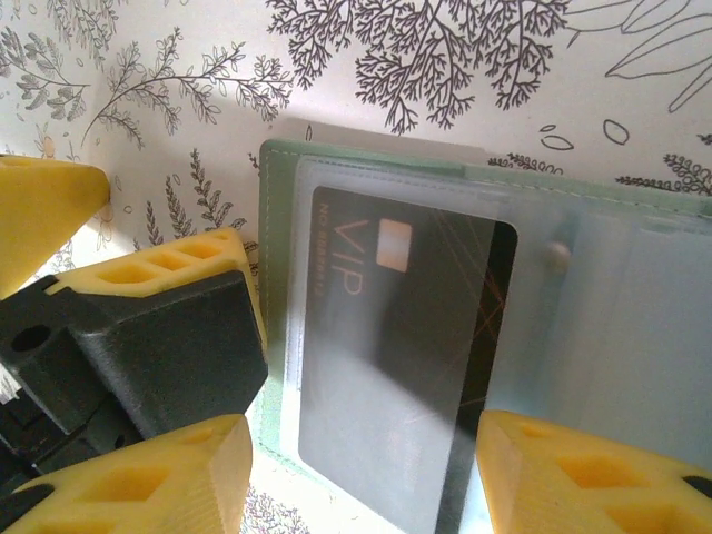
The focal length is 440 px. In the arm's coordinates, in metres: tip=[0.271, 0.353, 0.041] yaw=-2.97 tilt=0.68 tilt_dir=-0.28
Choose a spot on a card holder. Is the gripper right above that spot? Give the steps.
Card holder: pixel (604, 342)
Going straight down, the gripper lands at: (413, 394)
Error right in the image ~ 0.041 m
Error up in the image ~ 0.020 m
Image right, in the arm's axes = (cos(yaw), sin(yaw)) = (cos(-2.97), sin(-2.97)) = (-0.985, -0.171)
Image up, in the arm's axes = (-sin(yaw), cos(yaw)) = (0.171, -0.985)
Move = error right * image right + error up * image up = 0.041 * (-0.985, -0.171) + 0.020 * (0.171, -0.985) = (-0.037, -0.027) m
Goal = tip + move = (0.271, 0.353) + (-0.037, -0.027) = (0.234, 0.326) m
Distance to move = sqrt((-0.037)**2 + (-0.027)**2) = 0.046 m
Lined up (within 0.02 m)? 0.046 >= 0.02, so no
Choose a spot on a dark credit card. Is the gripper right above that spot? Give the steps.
Dark credit card: pixel (408, 280)
Going straight down, the gripper lands at: (413, 394)
Error right in the image ~ -0.001 m
Error up in the image ~ 0.030 m
Image right, in the arm's axes = (cos(yaw), sin(yaw)) = (cos(-2.97), sin(-2.97)) = (-0.985, -0.171)
Image up, in the arm's axes = (-sin(yaw), cos(yaw)) = (0.171, -0.985)
Move = error right * image right + error up * image up = -0.001 * (-0.985, -0.171) + 0.030 * (0.171, -0.985) = (0.006, -0.029) m
Goal = tip + move = (0.271, 0.353) + (0.006, -0.029) = (0.277, 0.324) m
Distance to move = sqrt(0.006**2 + (-0.029)**2) = 0.030 m
Lined up (within 0.02 m)? 0.030 >= 0.02, so no
